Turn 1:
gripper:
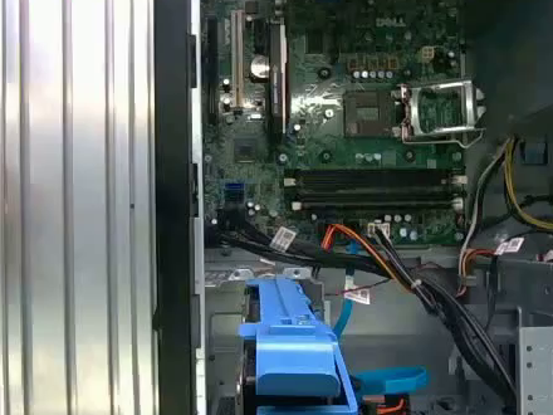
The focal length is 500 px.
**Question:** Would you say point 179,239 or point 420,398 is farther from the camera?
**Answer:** Point 420,398 is the farther one.

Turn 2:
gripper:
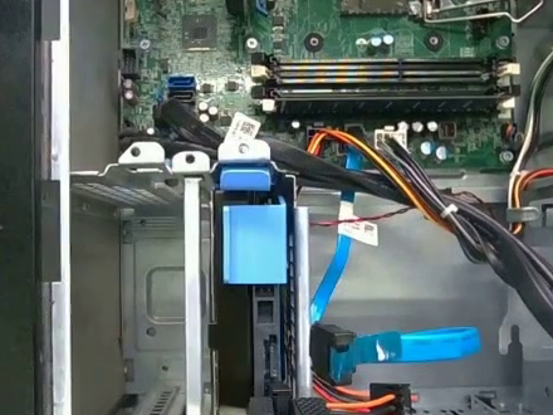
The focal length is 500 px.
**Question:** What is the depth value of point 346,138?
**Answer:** Estimated at 27.4 centimeters.

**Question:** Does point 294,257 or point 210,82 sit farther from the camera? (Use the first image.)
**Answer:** Looks like point 210,82.

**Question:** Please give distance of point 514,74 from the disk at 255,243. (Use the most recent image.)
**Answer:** I get 22.3 centimeters.

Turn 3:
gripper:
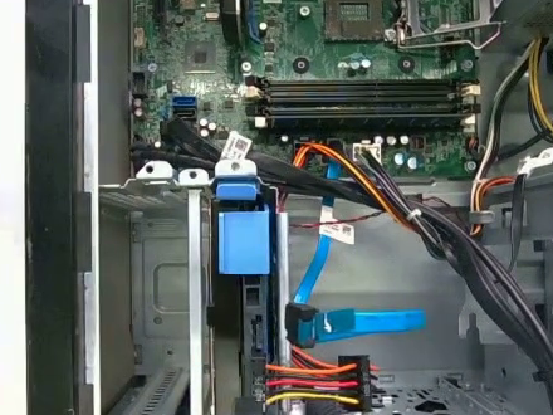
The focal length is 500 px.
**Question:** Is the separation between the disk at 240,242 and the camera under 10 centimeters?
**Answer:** Nope

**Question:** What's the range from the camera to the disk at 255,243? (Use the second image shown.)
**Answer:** 16.6 centimeters, roughly.

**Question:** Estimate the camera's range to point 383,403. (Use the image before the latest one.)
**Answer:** Point 383,403 sits about 17.5 centimeters away.

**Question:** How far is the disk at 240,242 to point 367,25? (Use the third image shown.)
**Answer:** The distance is about 22.6 centimeters.

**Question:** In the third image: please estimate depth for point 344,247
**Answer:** It's roughly 37.1 centimeters from the lens.

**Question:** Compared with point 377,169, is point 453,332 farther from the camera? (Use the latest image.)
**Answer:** Yep

